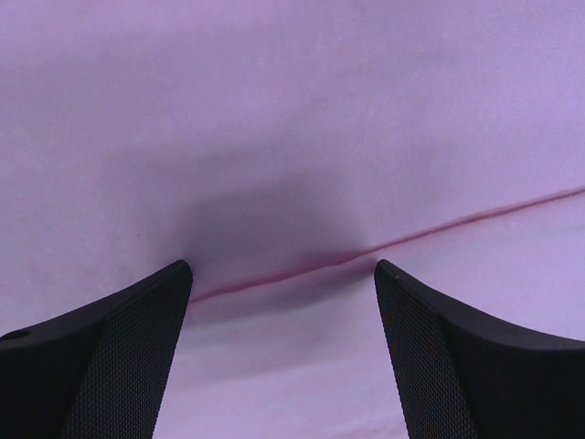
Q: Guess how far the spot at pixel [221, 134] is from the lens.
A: 13.0 centimetres.
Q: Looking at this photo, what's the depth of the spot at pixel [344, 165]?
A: 13.9 centimetres.
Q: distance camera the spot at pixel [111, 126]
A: 12.4 centimetres.
